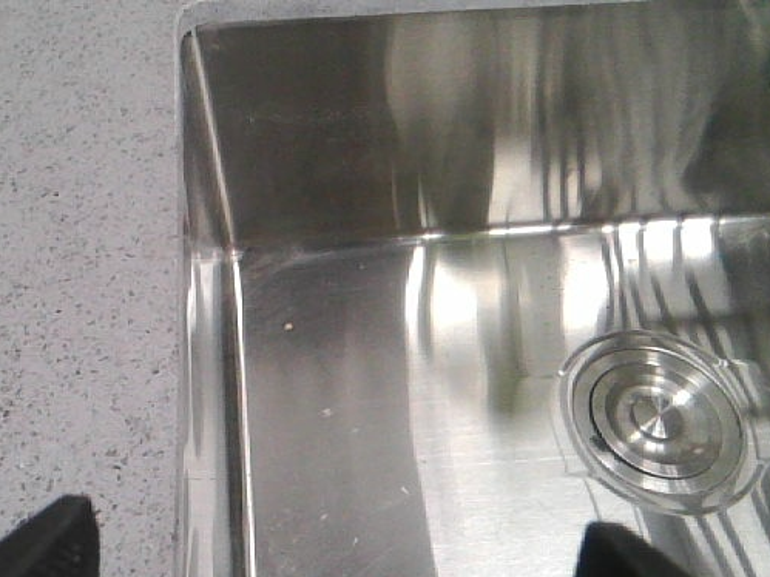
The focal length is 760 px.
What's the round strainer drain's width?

For the round strainer drain, the width is 11.7cm.

